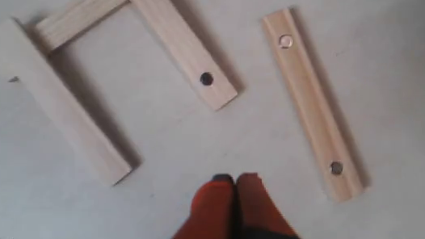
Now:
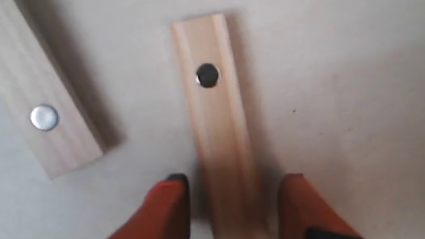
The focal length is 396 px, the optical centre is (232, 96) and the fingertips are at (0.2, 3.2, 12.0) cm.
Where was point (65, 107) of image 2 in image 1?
[215, 72]
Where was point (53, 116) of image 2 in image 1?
[210, 77]
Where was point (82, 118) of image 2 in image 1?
[224, 76]
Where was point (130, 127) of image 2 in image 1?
[249, 79]
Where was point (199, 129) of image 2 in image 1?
[287, 73]
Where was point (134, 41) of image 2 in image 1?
[243, 34]
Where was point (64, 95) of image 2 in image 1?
[214, 65]
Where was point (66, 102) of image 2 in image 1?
[215, 69]
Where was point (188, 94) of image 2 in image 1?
[277, 54]
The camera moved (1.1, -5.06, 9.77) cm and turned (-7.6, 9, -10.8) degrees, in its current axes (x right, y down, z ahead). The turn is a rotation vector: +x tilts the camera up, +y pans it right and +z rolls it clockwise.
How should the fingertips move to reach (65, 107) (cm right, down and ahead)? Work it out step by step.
In image 1: (215, 72)
Lens distortion: small
Without the rotation = (215, 72) rotated by (7.6, -9, 10.8) degrees = (161, 9)
Shift in y = 9 - 107 = -98 px
Pixels from centre = 9 - 96 = -87 px
Depth = (focal length · move down - pixels from centre · move ahead) / shift = (396 · (-5.06) - (-87) · 9.77) / (-98) = (-2003.76 - (-849.99)) / (-98) = -1153.77 / (-98) = 11.8 cm
Right of the camera = (x - centre x) · depth / focal length = (65 - 232) · 11.8 / 396 = -5.0 cm
Down from the camera = (y - centre y) · depth / focal length = (107 - 96) · 11.8 / 396 = 0.3 cm
Offset = (right, down, depth) - fingertips = (-5.0, 0.3, 11.8) - (0.2, 3.2, 12.0) = (-5.2, -2.9, -0.2) cm
Between the fingers? no
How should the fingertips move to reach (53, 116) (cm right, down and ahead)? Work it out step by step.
In image 1: (210, 77)
Lens distortion: small
Without the rotation = (210, 77) rotated by (7.6, -9, 10.8) degrees = (155, 13)
Shift in y = 13 - 116 = -103 px
Pixels from centre = 13 - 96 = -83 px
Depth = (focal length · move down - pixels from centre · move ahead) / shift = (396 · (-5.06) - (-83) · 9.77) / (-103) = (-2003.76 - (-810.91)) / (-103) = -1192.85 / (-103) = 11.6 cm
Right of the camera = (x - centre x) · depth / focal length = (53 - 232) · 11.6 / 396 = -5.2 cm
Down from the camera = (y - centre y) · depth / focal length = (116 - 96) · 11.6 / 396 = 0.6 cm
Offset = (right, down, depth) - fingertips = (-5.2, 0.6, 11.6) - (0.2, 3.2, 12.0) = (-5.4, -2.6, -0.4) cm
Between the fingers? no
